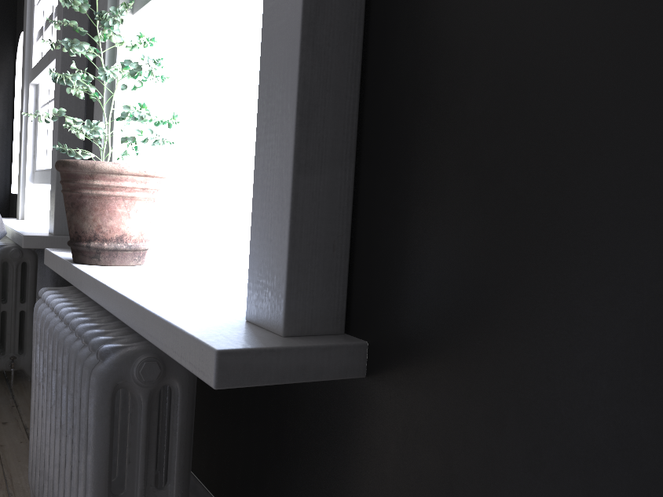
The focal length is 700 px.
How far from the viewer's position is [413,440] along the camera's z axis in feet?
3.82

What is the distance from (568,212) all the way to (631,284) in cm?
13

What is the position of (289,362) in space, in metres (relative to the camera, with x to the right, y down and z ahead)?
(-0.07, 0.20, 1.21)

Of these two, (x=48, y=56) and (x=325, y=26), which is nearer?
(x=325, y=26)

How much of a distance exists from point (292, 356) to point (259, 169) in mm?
396

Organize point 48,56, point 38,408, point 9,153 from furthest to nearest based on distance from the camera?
point 9,153, point 48,56, point 38,408

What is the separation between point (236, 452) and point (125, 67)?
1.36 m

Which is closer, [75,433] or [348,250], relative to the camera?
[348,250]

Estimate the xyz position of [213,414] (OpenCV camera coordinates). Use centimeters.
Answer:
(-33, 47, 197)

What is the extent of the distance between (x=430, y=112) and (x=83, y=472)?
3.80 ft

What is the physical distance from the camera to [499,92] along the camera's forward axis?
39.6 inches

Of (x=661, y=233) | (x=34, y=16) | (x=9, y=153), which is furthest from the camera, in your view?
(x=9, y=153)

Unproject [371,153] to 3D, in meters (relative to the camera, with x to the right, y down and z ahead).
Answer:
(0.07, -0.18, 1.29)

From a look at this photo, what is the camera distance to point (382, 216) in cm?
126

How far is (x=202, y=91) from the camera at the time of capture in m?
2.90

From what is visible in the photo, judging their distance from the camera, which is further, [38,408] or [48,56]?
[48,56]

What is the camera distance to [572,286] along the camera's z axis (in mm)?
886

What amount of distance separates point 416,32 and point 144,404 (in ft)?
3.31

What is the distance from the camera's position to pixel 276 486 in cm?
161

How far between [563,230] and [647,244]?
0.40ft

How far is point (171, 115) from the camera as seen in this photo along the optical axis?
285 centimetres

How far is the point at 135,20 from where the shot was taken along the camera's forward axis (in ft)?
8.72

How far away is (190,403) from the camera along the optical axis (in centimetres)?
165
